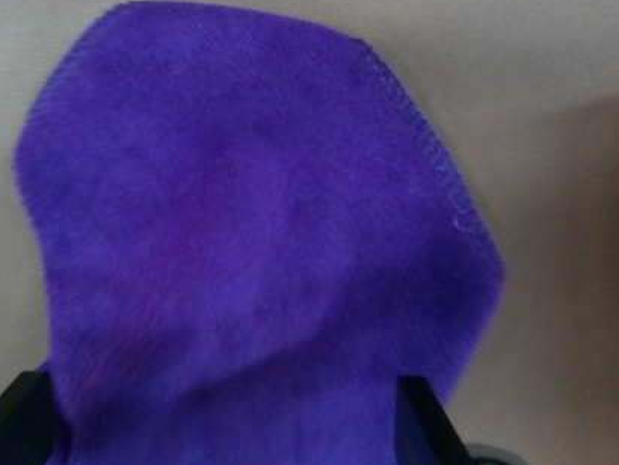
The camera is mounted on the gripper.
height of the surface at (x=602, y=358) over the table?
Its height is 0 millimetres.

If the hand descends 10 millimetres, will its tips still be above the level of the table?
Yes.

